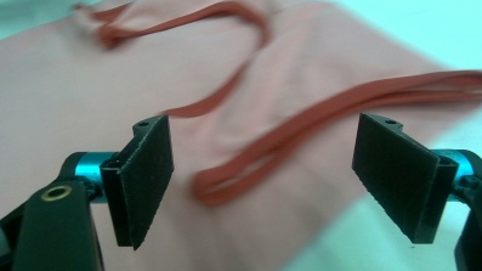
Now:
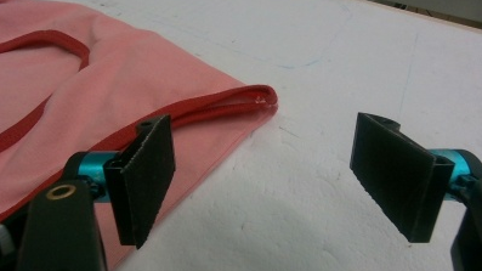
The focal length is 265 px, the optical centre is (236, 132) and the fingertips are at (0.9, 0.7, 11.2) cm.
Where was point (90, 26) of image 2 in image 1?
out of view
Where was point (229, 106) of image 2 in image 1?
[431, 92]
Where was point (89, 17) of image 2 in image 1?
out of view
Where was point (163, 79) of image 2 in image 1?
[352, 56]
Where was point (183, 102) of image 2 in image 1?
[380, 83]
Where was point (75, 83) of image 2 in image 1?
[269, 54]
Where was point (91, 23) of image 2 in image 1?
out of view
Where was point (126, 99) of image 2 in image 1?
[315, 73]
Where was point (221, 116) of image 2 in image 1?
[419, 102]
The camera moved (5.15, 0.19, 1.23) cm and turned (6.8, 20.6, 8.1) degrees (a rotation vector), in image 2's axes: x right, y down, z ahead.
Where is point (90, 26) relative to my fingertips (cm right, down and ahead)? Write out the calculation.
In image 1: out of view, so can't triangulate
Estimated depth ≈ 20.8 cm
Right of the camera ≈ -11.6 cm
Down from the camera ≈ -8.4 cm
Offset = (right, down, depth) - fingertips = (-11.6, -8.4, 20.8) - (0.9, 0.7, 11.2) = (-12.5, -9.1, 9.6) cm
Between the fingers? no
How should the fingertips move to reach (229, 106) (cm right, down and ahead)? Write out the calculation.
In image 1: (431, 92)
Lens distortion: small
Without the rotation = (431, 92) rotated by (-6.8, -20.6, -8.1) degrees = (305, 111)
Shift in x = 305 - 229 = 76 px
Pixels from centre = 305 - 236 = 69 px
Depth = (focal length * move right - pixels from centre * move ahead) / shift = (265 * 5.15 - 69 * 1.23) / 76 = (1364.75 - 84.87) / 76 = 1279.88 / 76 = 16.8 cm
Right of the camera = (x - centre x) * depth / focal length = (229 - 236) * 16.8 / 265 = -0.4 cm
Down from the camera = (y - centre y) * depth / focal length = (106 - 132) * 16.8 / 265 = -1.6 cm
Offset = (right, down, depth) - fingertips = (-0.4, -1.6, 16.8) - (0.9, 0.7, 11.2) = (-1.3, -2.3, 5.6) cm
Between the fingers? no
